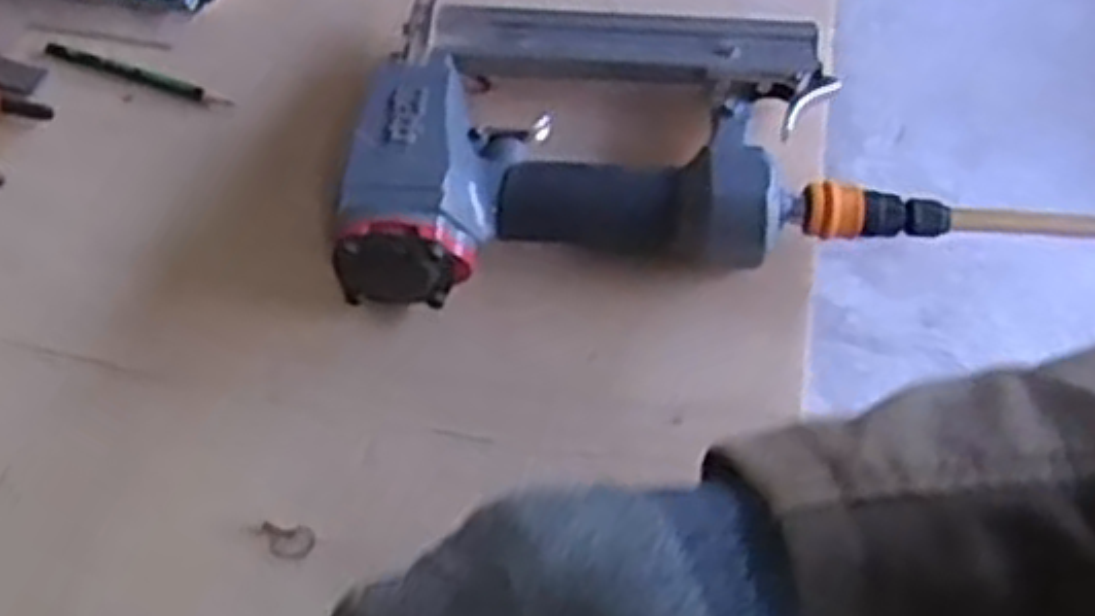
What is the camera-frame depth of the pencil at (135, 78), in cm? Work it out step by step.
Edges: (44, 48), (229, 104)
True span across the view ≈ 9.9 cm
Apparent span = √((229 − 44)² + (104 − 48)²) = 193 px
Focal length ≈ 1340 px
Distance from the camera = focal length × true span ÷ apparent span = 1340 × 9.9 ÷ 193 = 68.7 cm
